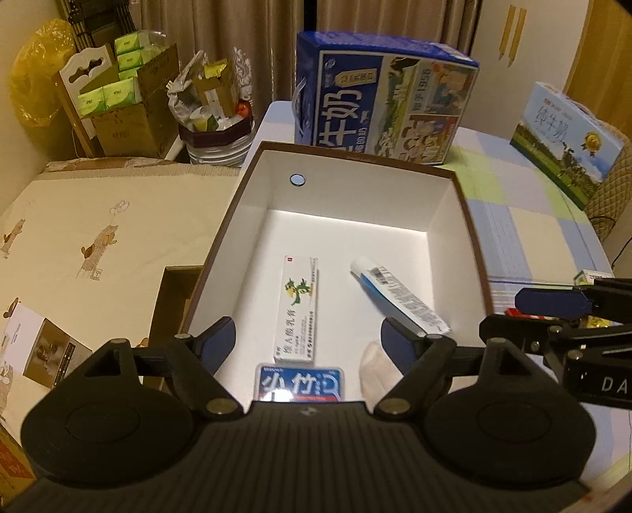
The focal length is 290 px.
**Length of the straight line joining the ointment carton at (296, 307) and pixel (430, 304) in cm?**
17 cm

